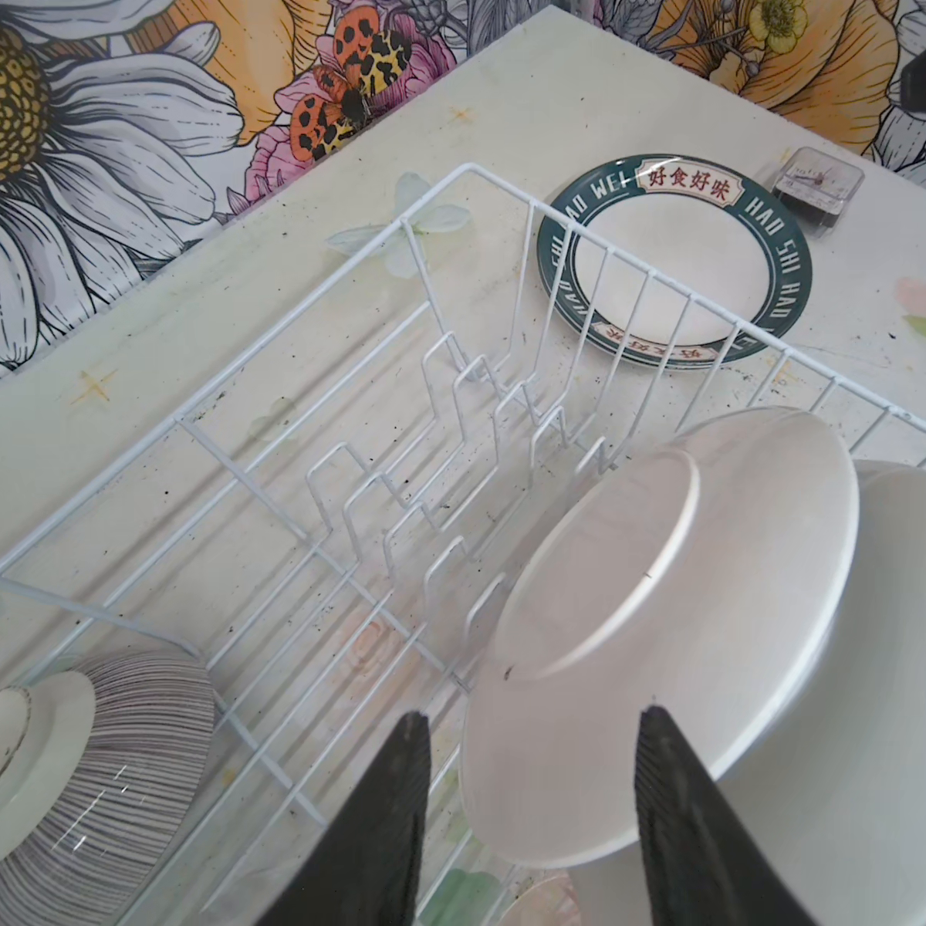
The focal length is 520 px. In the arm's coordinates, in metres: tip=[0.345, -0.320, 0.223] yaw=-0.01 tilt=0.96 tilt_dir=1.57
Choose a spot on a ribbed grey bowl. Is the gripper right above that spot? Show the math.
Ribbed grey bowl: at (72, 873)
Going straight down, the gripper lands at: (533, 747)
Gap right in the picture: about -0.177 m
Gap up in the picture: about -0.038 m
Picture right, in the arm's axes = (cos(yaw), sin(yaw)) = (cos(-0.01), sin(-0.01)) = (1.000, -0.010)
Picture up, in the arm's axes = (-sin(yaw), cos(yaw)) = (0.010, 1.000)
Move = gap right * picture right + gap up * picture up = -0.177 * (1.000, -0.010) + (-0.038) * (0.010, 1.000) = (-0.177, -0.036) m
New position = tip + move = (0.345, -0.320) + (-0.177, -0.036) = (0.168, -0.356) m
Distance to move = sqrt((-0.177)^2 + (-0.036)^2) = 0.181 m
Lined up (within 0.02 m)? 0.181 >= 0.02, so no
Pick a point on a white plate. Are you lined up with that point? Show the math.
White plate: at (674, 596)
Going straight down, the gripper lands at: (533, 747)
Gap right in the picture: about 0.044 m
Gap up in the picture: about 0.037 m
Picture right, in the arm's axes = (cos(yaw), sin(yaw)) = (cos(-0.01), sin(-0.01)) = (1.000, -0.010)
Picture up, in the arm's axes = (-sin(yaw), cos(yaw)) = (0.010, 1.000)
Move = gap right * picture right + gap up * picture up = 0.044 * (1.000, -0.010) + 0.037 * (0.010, 1.000) = (0.044, 0.037) m
New position = tip + move = (0.345, -0.320) + (0.044, 0.037) = (0.389, -0.283) m
Distance to move = sqrt(0.044^2 + 0.037^2) = 0.057 m
Lined up (within 0.02 m)? 0.057 >= 0.02, so no
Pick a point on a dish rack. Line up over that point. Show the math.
Dish rack: at (309, 535)
Going straight down, the gripper lands at: (533, 747)
Gap right in the picture: about -0.138 m
Gap up in the picture: about 0.111 m
Picture right, in the arm's axes = (cos(yaw), sin(yaw)) = (cos(-0.01), sin(-0.01)) = (1.000, -0.010)
Picture up, in the arm's axes = (-sin(yaw), cos(yaw)) = (0.010, 1.000)
Move = gap right * picture right + gap up * picture up = -0.138 * (1.000, -0.010) + 0.111 * (0.010, 1.000) = (-0.137, 0.112) m
New position = tip + move = (0.345, -0.320) + (-0.137, 0.112) = (0.208, -0.208) m
Distance to move = sqrt((-0.137)^2 + 0.112^2) = 0.177 m
Already lined up (within 0.02 m)? 0.177 >= 0.02, so no
